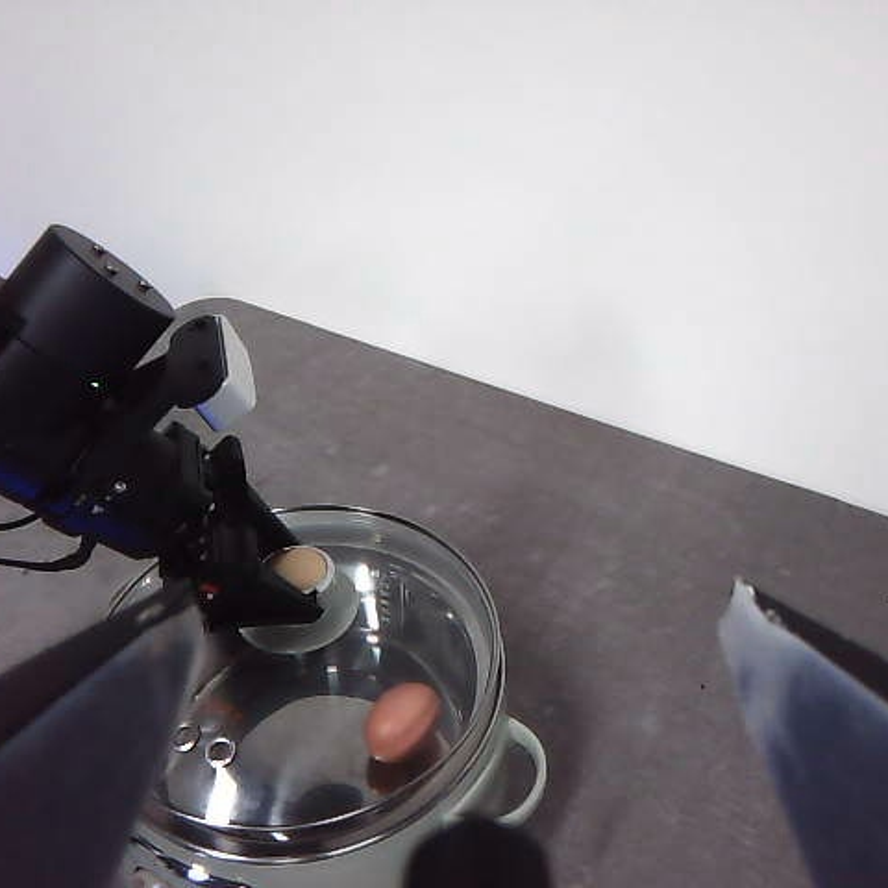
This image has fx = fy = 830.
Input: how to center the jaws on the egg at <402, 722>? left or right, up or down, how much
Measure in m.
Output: left: 0.037, then down: 0.274
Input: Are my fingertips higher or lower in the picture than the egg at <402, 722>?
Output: higher
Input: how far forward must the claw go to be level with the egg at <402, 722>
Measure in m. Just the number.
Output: 0.300
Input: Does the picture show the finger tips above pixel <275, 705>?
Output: yes
